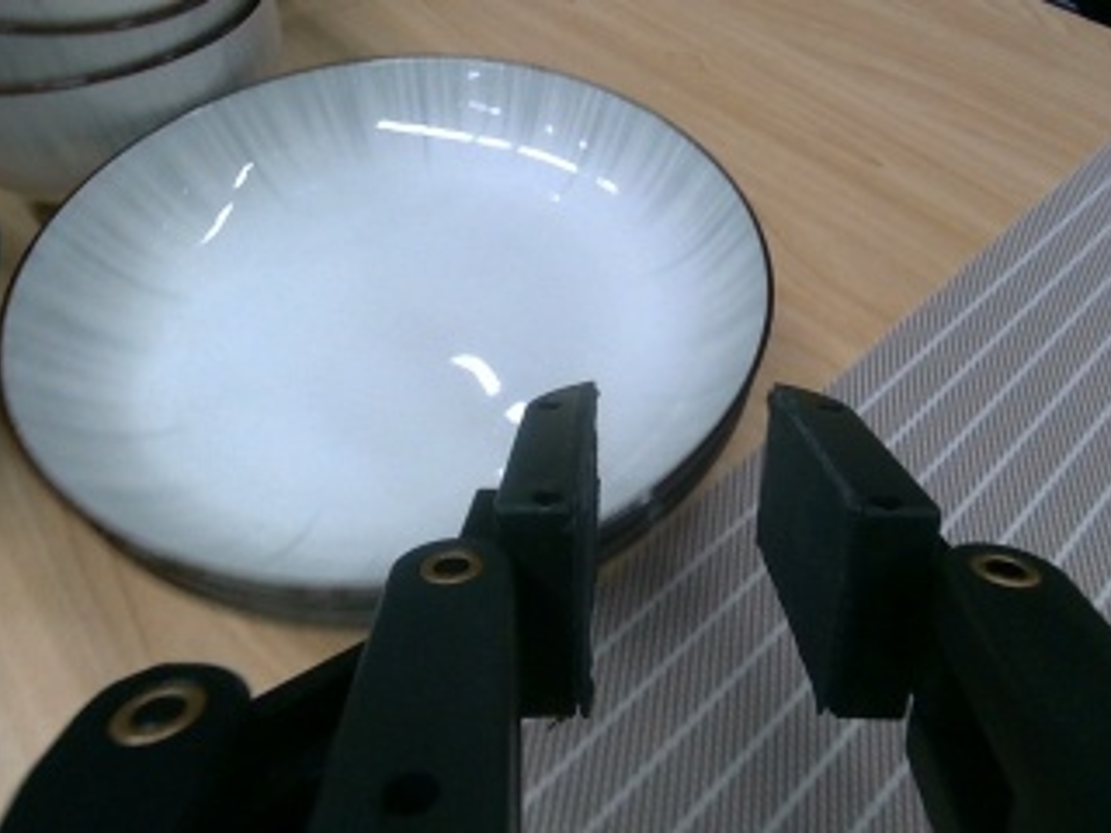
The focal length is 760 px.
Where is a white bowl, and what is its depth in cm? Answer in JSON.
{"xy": [411, 241], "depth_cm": 24.0}
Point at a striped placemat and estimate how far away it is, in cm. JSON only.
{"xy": [1102, 393], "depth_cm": 22.9}
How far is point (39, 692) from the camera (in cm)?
16.4
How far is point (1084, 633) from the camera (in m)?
0.061
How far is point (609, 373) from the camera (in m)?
0.210
